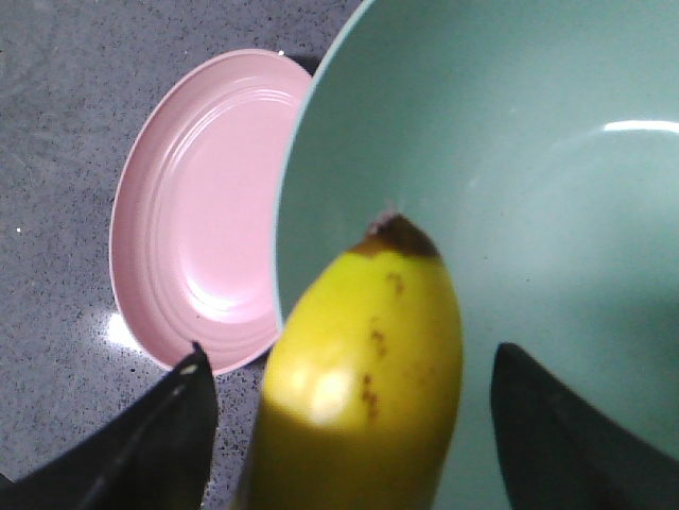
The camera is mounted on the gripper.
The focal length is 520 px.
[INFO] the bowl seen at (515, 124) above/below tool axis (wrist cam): up: 41 mm
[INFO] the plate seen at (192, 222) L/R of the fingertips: left
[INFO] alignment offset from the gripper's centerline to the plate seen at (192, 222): left: 102 mm, then down: 42 mm
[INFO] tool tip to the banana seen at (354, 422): 25 mm
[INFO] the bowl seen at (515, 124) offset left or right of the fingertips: right: 73 mm
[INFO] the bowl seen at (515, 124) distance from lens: 218 mm
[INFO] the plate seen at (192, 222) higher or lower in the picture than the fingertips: higher
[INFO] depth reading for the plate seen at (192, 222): 360 mm
